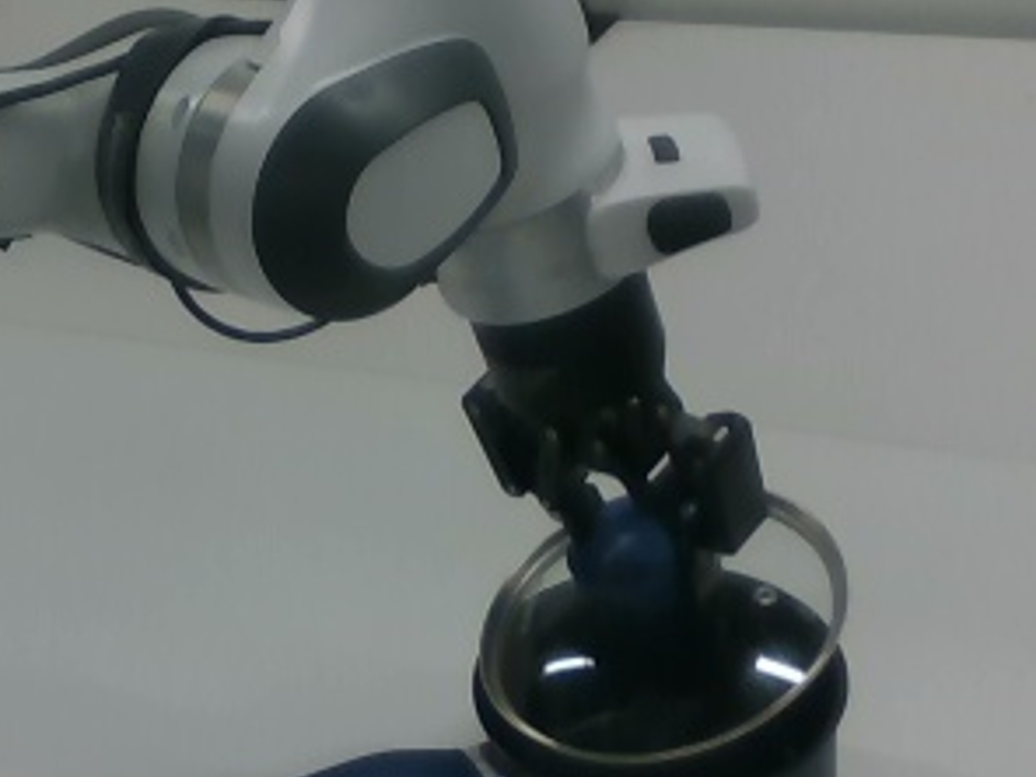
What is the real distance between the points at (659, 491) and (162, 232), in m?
0.25
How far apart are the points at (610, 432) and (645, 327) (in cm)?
5.3
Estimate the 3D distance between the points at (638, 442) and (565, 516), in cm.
8.8
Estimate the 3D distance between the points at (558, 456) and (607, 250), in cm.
13.0
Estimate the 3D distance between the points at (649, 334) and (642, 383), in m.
0.02
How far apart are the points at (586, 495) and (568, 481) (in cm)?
2.8
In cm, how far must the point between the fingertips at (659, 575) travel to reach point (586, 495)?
4.9
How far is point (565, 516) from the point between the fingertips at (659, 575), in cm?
5.0
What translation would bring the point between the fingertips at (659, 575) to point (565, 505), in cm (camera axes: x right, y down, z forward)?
-4.4, -3.2, -1.1
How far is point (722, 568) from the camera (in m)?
0.92
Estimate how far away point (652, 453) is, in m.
0.88
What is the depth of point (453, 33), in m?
0.75
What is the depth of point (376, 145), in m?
0.72
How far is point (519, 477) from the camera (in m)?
0.96
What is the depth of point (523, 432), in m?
0.96
